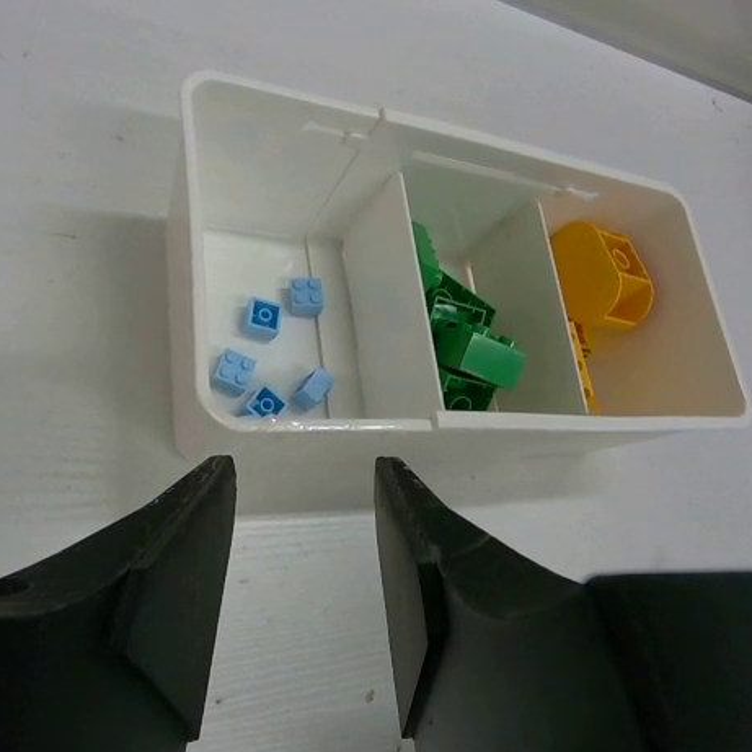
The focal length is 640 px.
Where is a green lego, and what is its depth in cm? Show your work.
Position in the image: (488, 358)
Edge pixels: (469, 376), (486, 330)
Size in the image = √((486 - 469)² + (376 - 330)²) = 49 px
Real size ≈ 2.3 cm
Distance = focal length · real size / size in the image = 640 · 2.3 / 49 = 30.0 cm
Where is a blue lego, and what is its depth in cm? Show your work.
Position in the image: (314, 387)
Edge pixels: (296, 406), (329, 373)
Size in the image = √((329 - 296)² + (406 - 373)²) = 47 px
Real size ≈ 2.2 cm
Distance = focal length · real size / size in the image = 640 · 2.2 / 47 = 30.0 cm
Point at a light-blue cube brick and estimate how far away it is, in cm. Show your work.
Position in the image: (234, 367)
Edge pixels: (225, 392), (240, 353)
Size in the image = √((240 - 225)² + (392 - 353)²) = 42 px
Real size ≈ 2.0 cm
Distance = focal length · real size / size in the image = 640 · 2.0 / 42 = 30.5 cm
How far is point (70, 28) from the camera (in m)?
0.328
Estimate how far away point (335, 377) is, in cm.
32.8
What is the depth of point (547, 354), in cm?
33.1
